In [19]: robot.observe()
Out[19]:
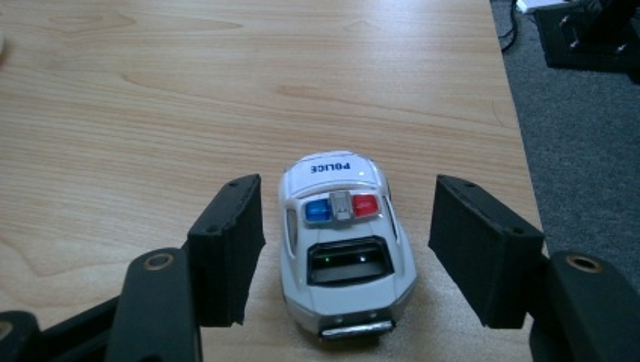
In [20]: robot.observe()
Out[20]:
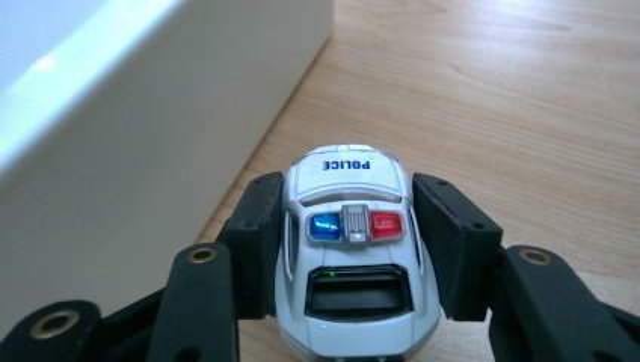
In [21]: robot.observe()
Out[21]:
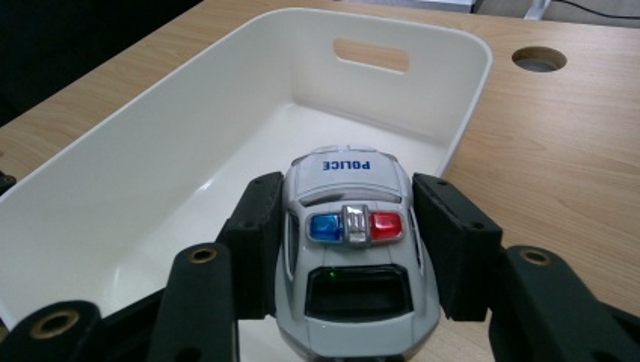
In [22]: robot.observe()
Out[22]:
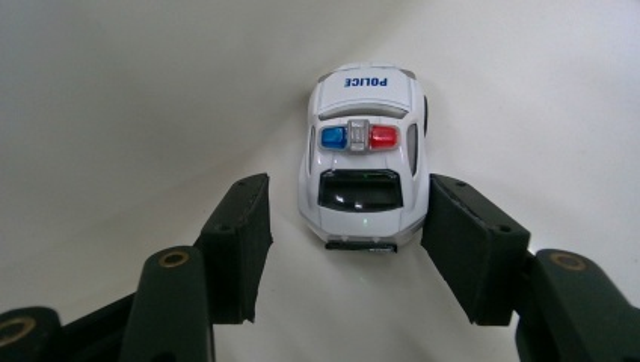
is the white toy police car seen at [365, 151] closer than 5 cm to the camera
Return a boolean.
False

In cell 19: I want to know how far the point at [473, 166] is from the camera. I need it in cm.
~14.2 cm

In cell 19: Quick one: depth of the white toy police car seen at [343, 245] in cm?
~9.8 cm

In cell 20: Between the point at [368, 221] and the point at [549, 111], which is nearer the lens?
The point at [368, 221]

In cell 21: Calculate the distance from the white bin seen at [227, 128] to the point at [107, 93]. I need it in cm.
~24.6 cm

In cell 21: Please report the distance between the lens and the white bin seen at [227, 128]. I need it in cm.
~29.8 cm

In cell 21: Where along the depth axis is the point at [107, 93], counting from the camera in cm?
~43.1 cm

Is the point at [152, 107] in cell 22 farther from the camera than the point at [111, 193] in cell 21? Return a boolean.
False

